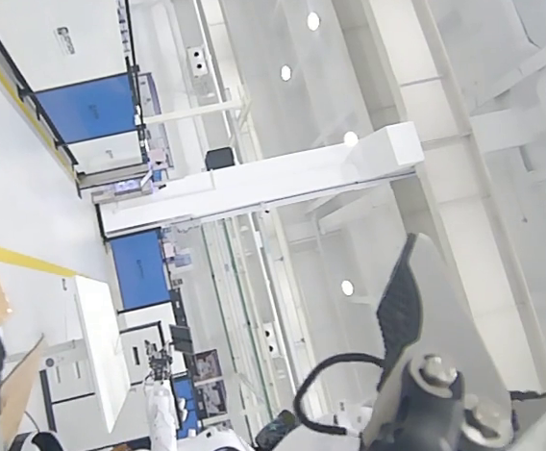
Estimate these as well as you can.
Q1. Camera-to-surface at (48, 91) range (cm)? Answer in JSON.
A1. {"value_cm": 381}

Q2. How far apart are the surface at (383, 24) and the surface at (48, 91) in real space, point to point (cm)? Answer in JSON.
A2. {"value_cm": 393}

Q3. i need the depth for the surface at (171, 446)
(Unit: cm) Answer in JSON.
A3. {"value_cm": 174}

